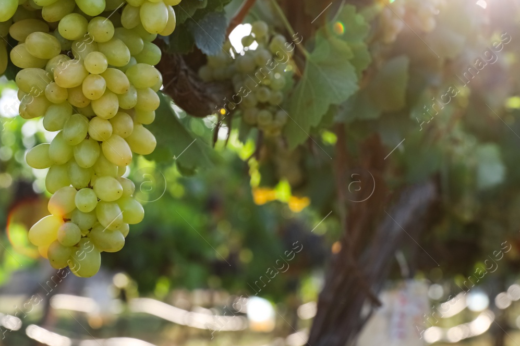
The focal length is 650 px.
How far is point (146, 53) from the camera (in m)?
0.571
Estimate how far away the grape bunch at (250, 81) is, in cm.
88.6
